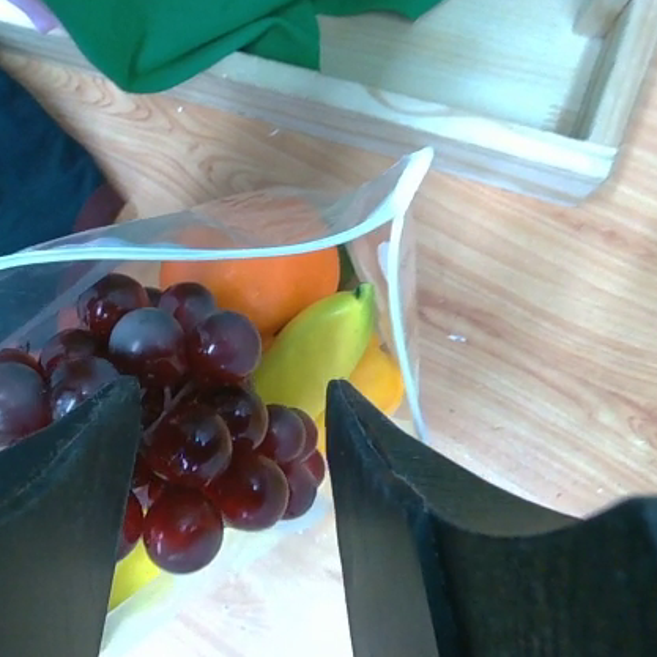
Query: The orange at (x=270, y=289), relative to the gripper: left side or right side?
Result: Right.
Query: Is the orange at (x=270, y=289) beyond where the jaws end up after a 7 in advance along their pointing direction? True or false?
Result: False.
